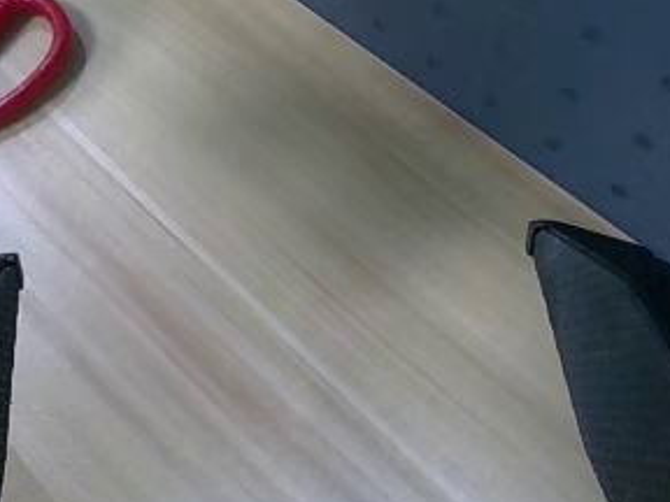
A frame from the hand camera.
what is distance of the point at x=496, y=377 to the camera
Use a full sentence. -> The point at x=496, y=377 is at a depth of 26.4 cm.
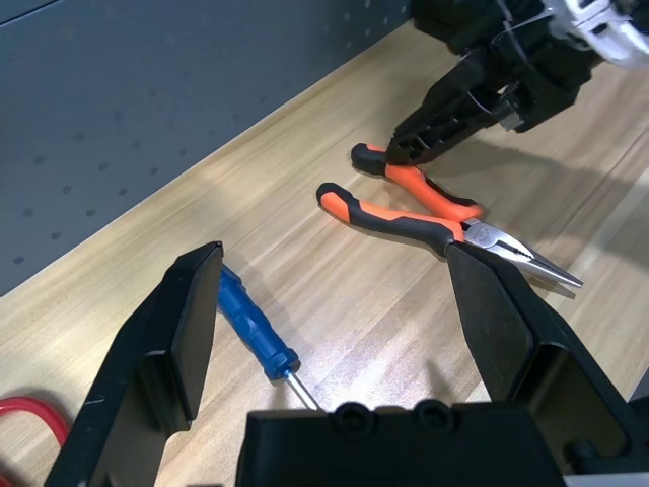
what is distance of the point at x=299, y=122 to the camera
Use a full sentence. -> The point at x=299, y=122 is at a depth of 31.7 cm.
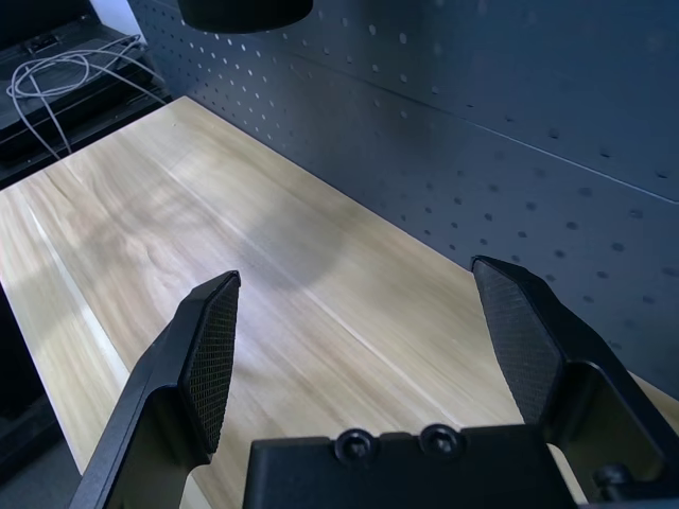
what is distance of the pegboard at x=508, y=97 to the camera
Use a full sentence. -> The pegboard at x=508, y=97 is at a depth of 20.0 cm.
